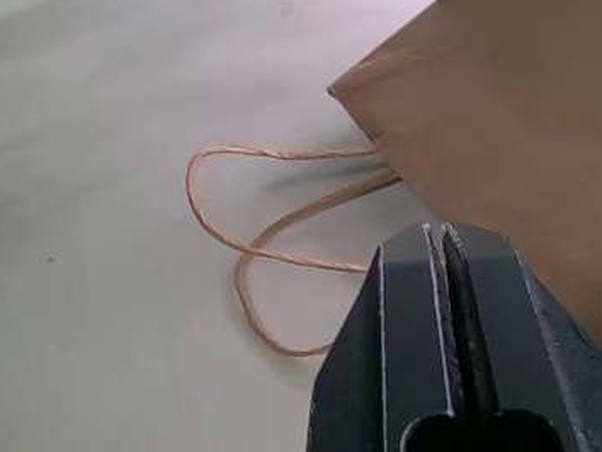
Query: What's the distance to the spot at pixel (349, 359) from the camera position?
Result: approx. 71 millimetres
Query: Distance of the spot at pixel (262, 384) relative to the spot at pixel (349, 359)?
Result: approx. 198 millimetres
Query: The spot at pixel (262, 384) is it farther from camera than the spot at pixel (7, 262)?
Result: nope
